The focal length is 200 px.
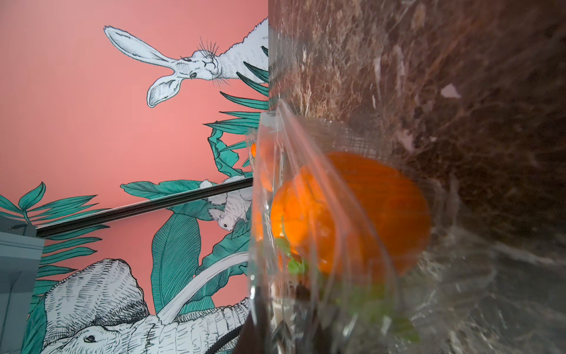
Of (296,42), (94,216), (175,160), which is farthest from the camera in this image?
(94,216)

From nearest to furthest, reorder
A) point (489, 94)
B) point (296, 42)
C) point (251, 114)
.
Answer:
point (489, 94), point (296, 42), point (251, 114)

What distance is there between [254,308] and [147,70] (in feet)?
1.615

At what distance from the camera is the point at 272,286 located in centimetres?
7.5

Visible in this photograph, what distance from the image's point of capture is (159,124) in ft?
1.731

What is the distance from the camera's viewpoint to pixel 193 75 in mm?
438

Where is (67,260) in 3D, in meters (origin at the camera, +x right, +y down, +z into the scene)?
(-0.831, 0.285, 0.770)

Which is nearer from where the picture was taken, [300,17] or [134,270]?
[300,17]

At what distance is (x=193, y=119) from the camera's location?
540 mm

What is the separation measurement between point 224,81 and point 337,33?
14.78 inches

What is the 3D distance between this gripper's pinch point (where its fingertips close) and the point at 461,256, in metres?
0.089

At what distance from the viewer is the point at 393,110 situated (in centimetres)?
11.9

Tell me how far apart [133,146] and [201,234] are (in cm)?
40.8

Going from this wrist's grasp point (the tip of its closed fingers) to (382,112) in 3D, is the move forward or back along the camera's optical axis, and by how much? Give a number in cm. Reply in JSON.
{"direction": "forward", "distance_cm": 3.3}

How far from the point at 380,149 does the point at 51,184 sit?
3.028 feet

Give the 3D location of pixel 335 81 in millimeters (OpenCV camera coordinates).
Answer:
(49, -83, 175)

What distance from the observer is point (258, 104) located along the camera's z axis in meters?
0.551

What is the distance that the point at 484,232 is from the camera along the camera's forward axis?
0.275 ft

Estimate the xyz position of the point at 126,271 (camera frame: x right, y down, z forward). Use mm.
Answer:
(-595, 321, 764)

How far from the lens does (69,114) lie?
44.4 cm

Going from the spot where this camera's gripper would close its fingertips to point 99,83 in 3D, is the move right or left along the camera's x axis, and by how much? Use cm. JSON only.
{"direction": "left", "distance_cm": 36.9}

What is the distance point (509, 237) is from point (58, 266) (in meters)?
1.198

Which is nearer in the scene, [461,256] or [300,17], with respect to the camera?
[461,256]

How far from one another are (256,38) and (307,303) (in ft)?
1.507

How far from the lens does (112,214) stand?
82.9cm

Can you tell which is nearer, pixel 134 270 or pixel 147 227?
pixel 134 270

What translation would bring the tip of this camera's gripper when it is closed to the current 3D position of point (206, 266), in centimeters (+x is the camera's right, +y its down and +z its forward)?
(-29.0, 25.9, 68.8)
